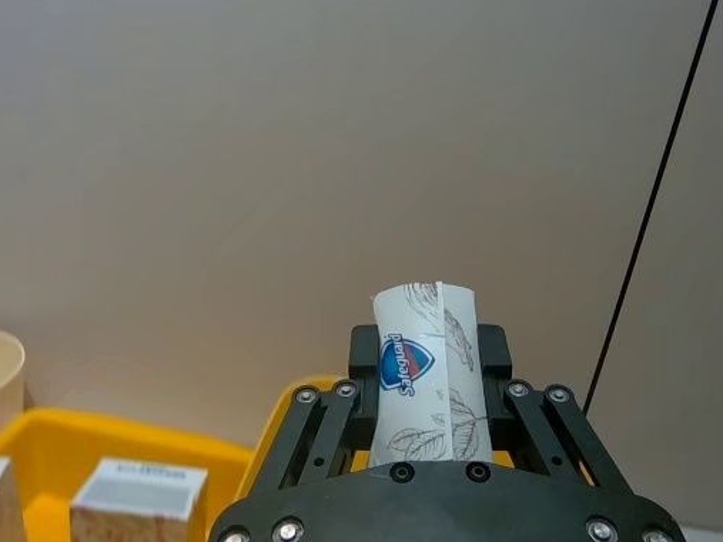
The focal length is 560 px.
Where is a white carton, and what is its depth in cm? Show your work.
Location: (419, 384)
Opposite edges: (381, 375), (479, 369)
Apparent size = sqrt((479 - 381)**2 + (375 - 369)**2) = 98 px
Real size ~ 2.7 cm
Distance from the camera = focal length * real size / apparent size = 560 * 2.7 / 98 = 15.4 cm
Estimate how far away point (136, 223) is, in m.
0.420
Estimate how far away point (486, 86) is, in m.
0.365
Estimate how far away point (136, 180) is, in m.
0.408
